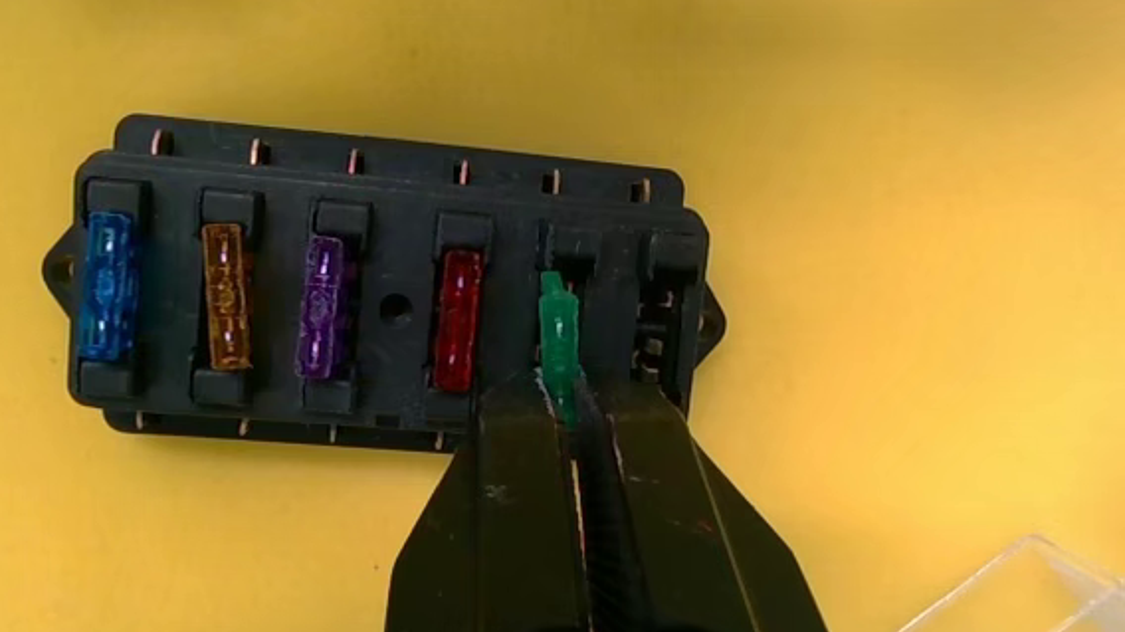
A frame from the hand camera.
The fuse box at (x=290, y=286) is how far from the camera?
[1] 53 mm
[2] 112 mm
[2]

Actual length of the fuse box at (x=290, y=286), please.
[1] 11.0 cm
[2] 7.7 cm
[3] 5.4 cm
[1]

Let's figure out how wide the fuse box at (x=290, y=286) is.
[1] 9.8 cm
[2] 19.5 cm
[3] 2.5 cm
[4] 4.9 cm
[4]

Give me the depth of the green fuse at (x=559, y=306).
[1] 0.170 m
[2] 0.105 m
[2]

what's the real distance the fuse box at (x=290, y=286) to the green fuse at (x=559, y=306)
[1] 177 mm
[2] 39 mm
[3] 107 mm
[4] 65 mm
[2]

